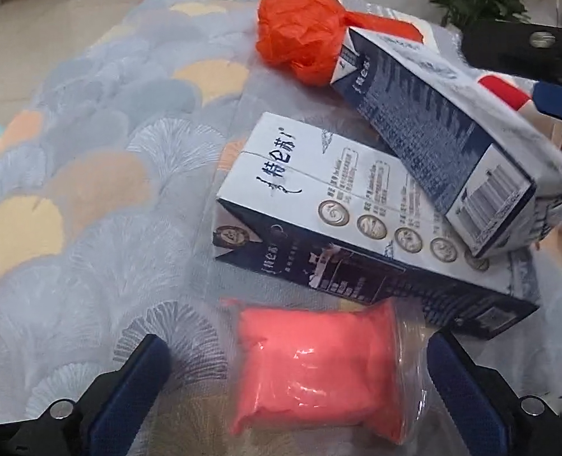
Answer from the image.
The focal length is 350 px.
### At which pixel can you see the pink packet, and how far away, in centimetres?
(316, 370), 9.8 cm

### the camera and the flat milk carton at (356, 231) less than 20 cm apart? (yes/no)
Yes

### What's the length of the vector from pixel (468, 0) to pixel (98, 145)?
About 144.8 cm

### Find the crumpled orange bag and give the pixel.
(300, 29)

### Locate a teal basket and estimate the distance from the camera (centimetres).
No teal basket in this image

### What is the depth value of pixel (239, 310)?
About 12.8 cm

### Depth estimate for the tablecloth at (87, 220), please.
About 13.9 cm

